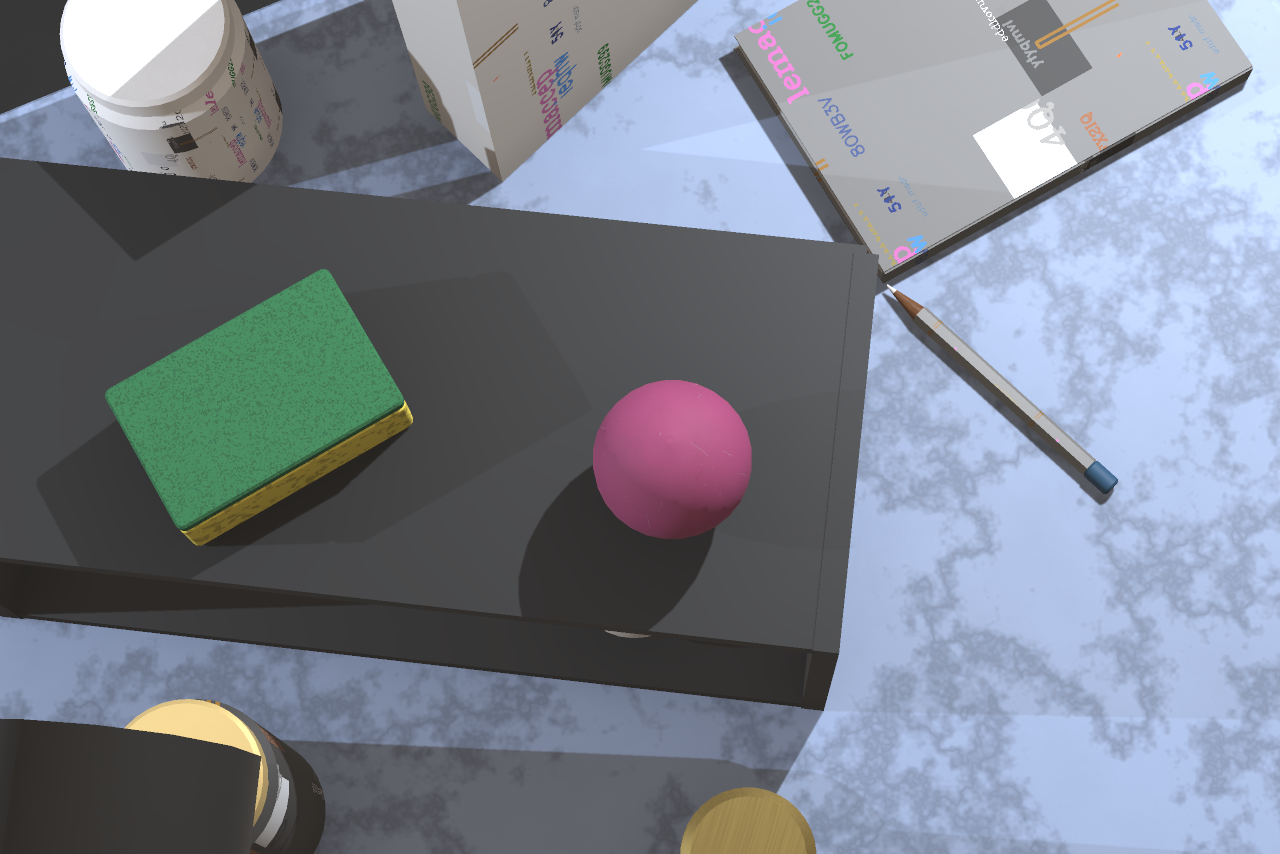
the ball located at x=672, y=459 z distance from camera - 88.2 centimetres
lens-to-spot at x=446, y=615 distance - 107.8 centimetres
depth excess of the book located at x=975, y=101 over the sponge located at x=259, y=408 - 20.6 centimetres
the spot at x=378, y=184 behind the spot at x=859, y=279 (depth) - 18.3 centimetres
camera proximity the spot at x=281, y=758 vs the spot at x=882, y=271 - The spot at x=281, y=758
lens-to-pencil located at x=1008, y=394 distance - 109.7 centimetres
